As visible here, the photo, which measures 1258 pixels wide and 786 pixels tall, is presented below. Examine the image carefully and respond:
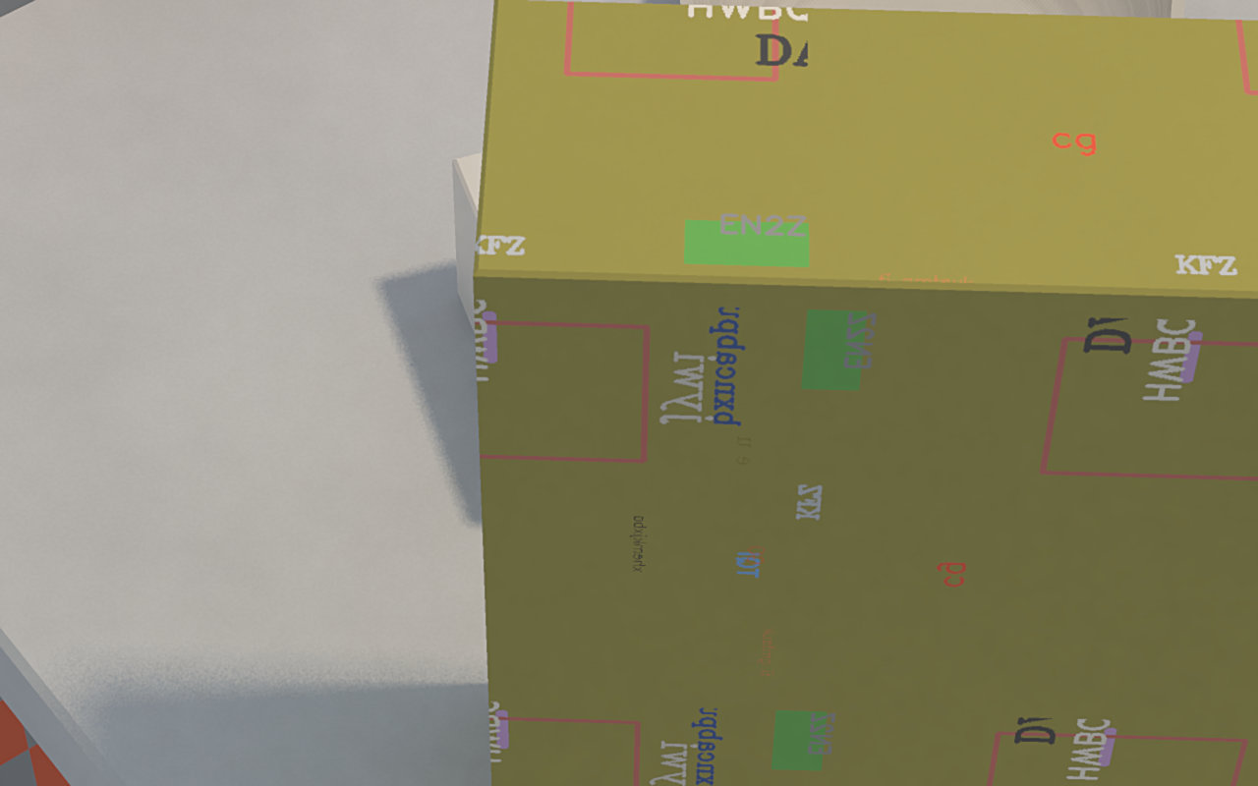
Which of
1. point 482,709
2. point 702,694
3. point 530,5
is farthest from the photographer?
point 482,709

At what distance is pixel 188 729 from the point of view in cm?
69.6

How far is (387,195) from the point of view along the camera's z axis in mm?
791

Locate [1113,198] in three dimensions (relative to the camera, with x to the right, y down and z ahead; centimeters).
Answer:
(7.5, -3.0, 52.6)

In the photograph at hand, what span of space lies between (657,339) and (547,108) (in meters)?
0.042

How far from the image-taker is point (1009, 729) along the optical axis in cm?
60.5

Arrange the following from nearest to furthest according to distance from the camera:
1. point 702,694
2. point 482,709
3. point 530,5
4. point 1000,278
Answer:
point 1000,278, point 530,5, point 702,694, point 482,709

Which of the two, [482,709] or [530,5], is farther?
[482,709]

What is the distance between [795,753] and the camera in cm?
61.3

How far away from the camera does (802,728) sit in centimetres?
60.7

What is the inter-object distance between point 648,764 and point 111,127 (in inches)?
10.27

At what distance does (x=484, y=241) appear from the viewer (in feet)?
1.701

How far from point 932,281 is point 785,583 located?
7.9cm

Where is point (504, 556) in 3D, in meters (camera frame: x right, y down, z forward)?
(-0.021, 0.027, 0.569)

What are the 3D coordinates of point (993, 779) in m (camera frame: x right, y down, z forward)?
(0.066, 0.070, 0.618)

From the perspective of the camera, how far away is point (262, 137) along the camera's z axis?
2.634 ft

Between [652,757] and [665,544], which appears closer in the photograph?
[665,544]

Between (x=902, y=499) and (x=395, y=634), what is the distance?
0.186 meters

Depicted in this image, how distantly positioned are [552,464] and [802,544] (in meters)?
0.046

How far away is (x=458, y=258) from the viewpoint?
0.760 meters

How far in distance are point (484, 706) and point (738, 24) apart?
7.93 inches

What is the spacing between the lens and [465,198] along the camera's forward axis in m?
0.734
